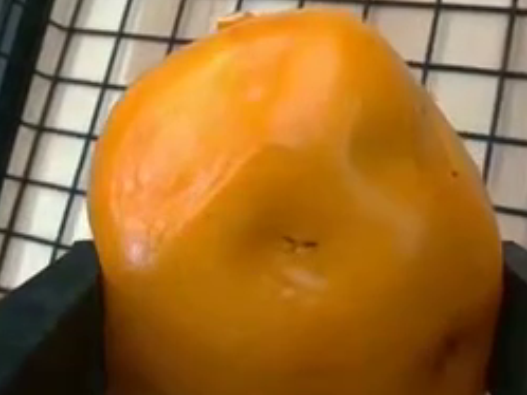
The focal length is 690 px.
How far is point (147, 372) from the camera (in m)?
0.09
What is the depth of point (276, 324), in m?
0.08
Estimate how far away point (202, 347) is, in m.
0.08
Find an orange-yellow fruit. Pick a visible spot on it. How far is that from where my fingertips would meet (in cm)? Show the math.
Where the fingertips would meet: at (296, 269), depth ≈ 11.0 cm
Orange-yellow fruit: at (295, 216), depth ≈ 8.3 cm
Forward = object depth - fingertip depth = 8.3 - 11.0 = -2.7 cm
Right of the fingertips ≈ -0.3 cm
Down from the fingertips ≈ -1.1 cm
Total distance = sqrt(forward^2 + right^2 + down^2) = sqrt((-2.7)^2 + (-0.3)^2 + (-1.1)^2) = 2.9 cm
